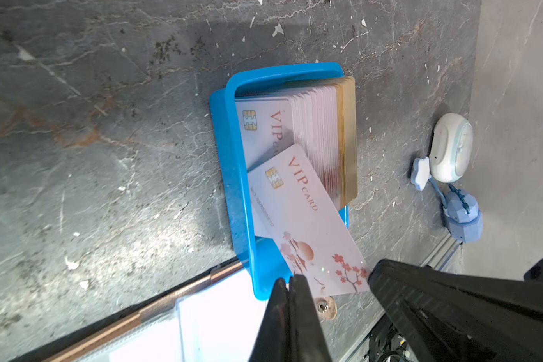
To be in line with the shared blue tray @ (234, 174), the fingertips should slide 1.2 inches to the left.
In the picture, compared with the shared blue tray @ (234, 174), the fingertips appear lower.
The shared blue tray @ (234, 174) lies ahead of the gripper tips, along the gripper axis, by 2.4 inches.
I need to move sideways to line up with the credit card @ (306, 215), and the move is 0.4 inches to the right.
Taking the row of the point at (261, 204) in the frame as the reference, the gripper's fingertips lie below it.
